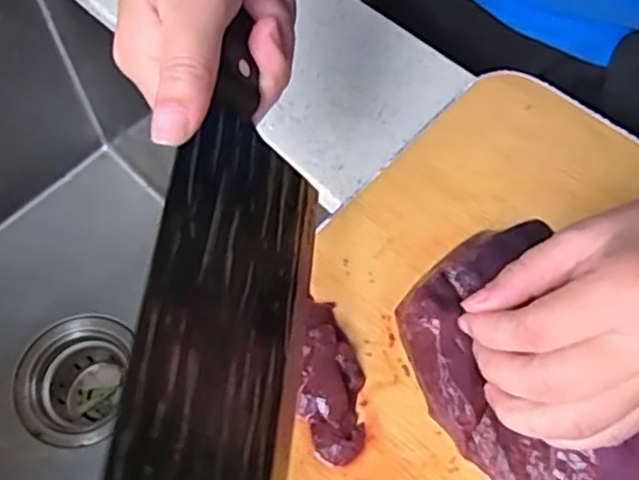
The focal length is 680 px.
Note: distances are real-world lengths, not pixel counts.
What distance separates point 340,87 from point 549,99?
4.66 inches

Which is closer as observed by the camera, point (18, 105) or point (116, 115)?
point (18, 105)

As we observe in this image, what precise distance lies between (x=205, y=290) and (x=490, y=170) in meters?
0.190

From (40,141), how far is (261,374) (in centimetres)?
43.8

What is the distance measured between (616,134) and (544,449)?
18.0cm

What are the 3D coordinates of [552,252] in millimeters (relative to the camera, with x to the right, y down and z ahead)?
(94, 5, 280)

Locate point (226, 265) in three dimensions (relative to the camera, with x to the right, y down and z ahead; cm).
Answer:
(-3.5, 1.0, 25.2)

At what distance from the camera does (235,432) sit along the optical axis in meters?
0.238

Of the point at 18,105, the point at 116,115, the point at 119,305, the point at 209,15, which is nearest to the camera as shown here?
the point at 209,15

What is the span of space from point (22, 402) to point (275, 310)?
365mm

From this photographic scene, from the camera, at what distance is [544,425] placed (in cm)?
26.5

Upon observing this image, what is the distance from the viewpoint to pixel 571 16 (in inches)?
14.10

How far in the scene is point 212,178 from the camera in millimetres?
251

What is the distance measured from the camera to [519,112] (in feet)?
1.257

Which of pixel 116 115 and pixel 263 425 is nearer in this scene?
pixel 263 425

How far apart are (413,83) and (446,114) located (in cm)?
3.7

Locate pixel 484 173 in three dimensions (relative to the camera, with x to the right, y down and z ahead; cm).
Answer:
(8.7, -3.5, 36.4)

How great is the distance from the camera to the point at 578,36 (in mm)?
373

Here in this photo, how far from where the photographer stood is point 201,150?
247 millimetres

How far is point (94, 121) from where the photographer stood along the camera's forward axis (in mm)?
630

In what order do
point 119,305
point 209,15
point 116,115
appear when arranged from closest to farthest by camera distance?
point 209,15 < point 116,115 < point 119,305

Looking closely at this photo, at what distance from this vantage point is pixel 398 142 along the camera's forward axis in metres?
0.393

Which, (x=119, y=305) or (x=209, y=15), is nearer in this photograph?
(x=209, y=15)
